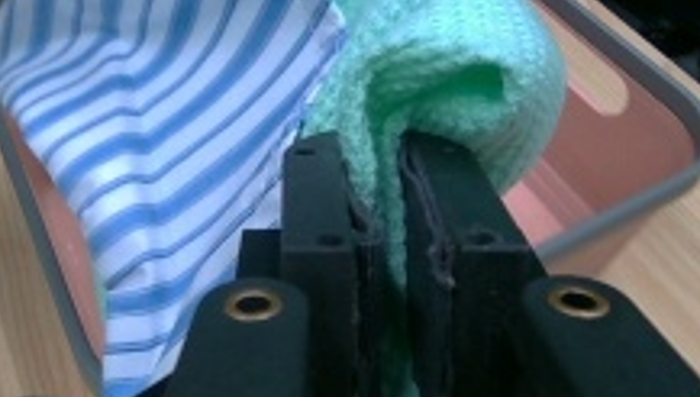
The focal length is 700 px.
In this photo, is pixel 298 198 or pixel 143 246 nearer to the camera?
pixel 298 198

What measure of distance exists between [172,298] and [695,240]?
1.115ft

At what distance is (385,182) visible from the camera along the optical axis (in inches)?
3.80

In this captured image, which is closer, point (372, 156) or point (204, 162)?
point (372, 156)

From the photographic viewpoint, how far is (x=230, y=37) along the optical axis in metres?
0.125

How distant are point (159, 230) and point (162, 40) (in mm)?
43

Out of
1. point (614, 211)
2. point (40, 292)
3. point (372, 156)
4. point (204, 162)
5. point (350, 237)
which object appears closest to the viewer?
point (350, 237)

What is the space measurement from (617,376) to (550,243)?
193 millimetres

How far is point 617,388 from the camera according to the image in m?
0.058

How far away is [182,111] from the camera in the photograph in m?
0.129

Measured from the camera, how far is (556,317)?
66mm

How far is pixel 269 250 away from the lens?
0.270 feet

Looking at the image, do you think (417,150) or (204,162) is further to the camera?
(204,162)

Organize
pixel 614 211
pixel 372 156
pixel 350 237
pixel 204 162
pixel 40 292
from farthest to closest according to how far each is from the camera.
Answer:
pixel 40 292 → pixel 614 211 → pixel 204 162 → pixel 372 156 → pixel 350 237

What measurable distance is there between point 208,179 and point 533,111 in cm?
5.5

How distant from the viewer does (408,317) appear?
9.1 centimetres

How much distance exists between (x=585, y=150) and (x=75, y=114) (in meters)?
0.286

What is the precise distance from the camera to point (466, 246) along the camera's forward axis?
0.072 meters

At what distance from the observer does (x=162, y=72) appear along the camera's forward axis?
5.38 inches

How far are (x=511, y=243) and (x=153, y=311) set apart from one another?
0.194 ft

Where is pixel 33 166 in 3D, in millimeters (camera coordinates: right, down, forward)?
(-114, -12, 247)

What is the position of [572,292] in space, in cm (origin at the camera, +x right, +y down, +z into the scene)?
(2.2, 0.9, 7.1)

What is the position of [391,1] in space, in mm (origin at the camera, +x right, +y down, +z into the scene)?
(6, -27, 96)
